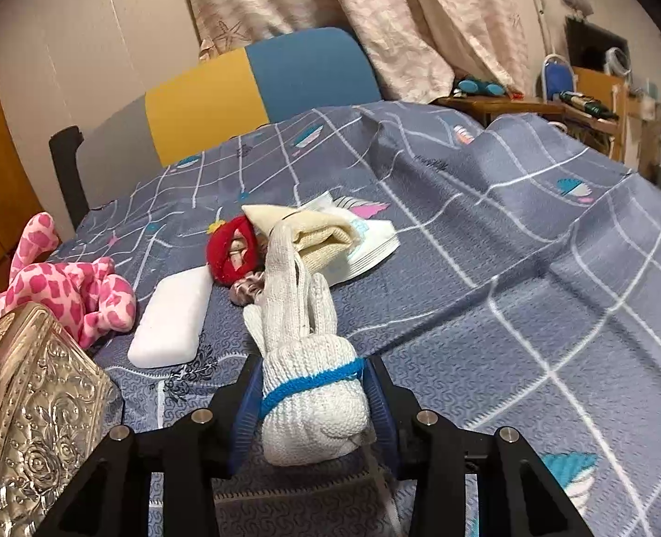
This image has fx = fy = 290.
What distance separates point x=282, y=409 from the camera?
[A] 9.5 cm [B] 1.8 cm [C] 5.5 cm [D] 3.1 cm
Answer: [A]
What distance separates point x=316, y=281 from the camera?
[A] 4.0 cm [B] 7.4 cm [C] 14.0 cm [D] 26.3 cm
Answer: [C]
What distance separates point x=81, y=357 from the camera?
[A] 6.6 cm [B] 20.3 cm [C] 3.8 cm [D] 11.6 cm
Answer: [D]
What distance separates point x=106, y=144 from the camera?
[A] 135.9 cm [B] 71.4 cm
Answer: [B]
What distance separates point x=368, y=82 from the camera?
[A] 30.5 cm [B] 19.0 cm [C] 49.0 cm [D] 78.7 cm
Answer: [D]
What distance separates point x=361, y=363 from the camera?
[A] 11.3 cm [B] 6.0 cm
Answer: [A]
